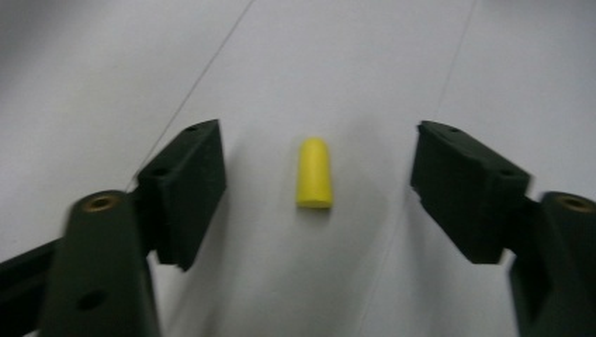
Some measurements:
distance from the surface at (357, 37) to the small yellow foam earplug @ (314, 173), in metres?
roughly 0.071 m
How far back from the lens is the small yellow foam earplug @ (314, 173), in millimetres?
roughly 102 mm
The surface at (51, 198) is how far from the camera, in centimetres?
roughly 10.4 cm
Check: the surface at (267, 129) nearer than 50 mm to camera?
no
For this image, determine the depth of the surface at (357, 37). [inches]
roughly 5.3 in
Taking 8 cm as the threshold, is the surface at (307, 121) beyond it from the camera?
yes
